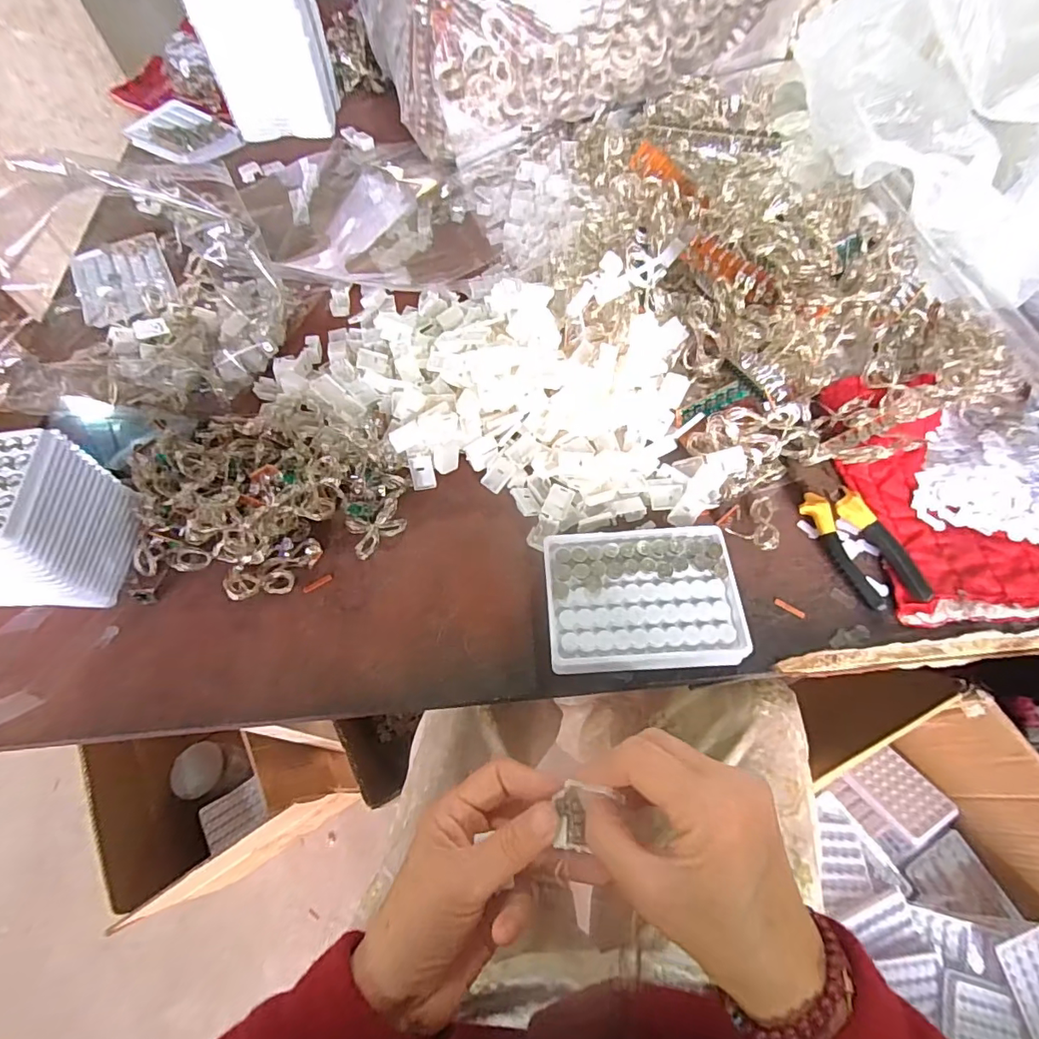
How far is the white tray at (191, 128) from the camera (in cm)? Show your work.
Opposite edges: (123, 131), (244, 144)
Actual size across the line of sight: about 16.3 cm
Size in the image = sqrt((244 - 123)^2 + (144 - 131)^2) = 122 px
Focal length: about 520 px
Depth = focal length * actual size / size in the image = 520 * 16.3 / 122 = 69.5 cm
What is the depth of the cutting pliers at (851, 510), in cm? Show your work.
Opposite edges: (795, 459), (911, 598)
Actual size across the line of sight: about 13.8 cm
Size in the image = sqrt((911 - 795)^2 + (598 - 459)^2) = 181 px
Depth = focal length * actual size / size in the image = 520 * 13.8 / 181 = 39.6 cm
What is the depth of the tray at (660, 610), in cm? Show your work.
Opposite edges: (547, 603), (742, 603)
Actual size across the line of sight: about 13.9 cm
Size in the image = 742 - 547 = 195 px
Depth = focal length * actual size / size in the image = 520 * 13.9 / 195 = 37.1 cm
